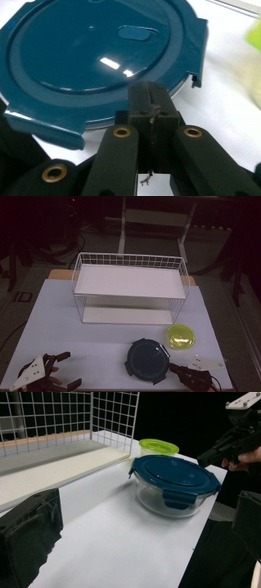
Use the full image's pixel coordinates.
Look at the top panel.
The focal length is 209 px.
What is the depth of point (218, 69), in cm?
20.1
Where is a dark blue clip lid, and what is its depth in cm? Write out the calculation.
Pixel: (96, 57)
Edge pixels: (7, 100), (189, 5)
Span in the image = √((189 - 7)² + (100 - 5)²) = 205 px
Physical span ≈ 14.1 cm
Depth = focal length · physical span / span in the image = 209 · 14.1 / 205 = 14.4 cm
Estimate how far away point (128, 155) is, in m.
0.061
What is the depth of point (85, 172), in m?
0.064
